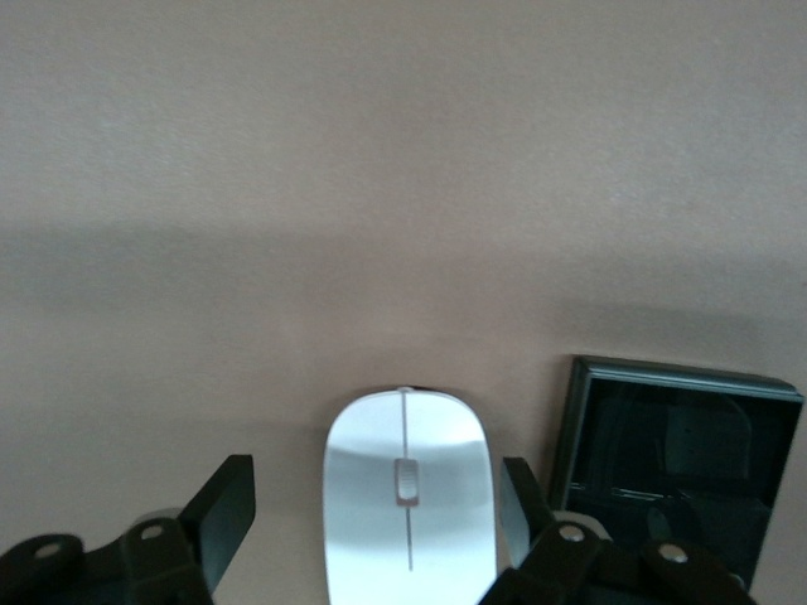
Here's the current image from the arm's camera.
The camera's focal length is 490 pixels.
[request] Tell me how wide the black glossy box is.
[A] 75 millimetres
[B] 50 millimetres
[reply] A
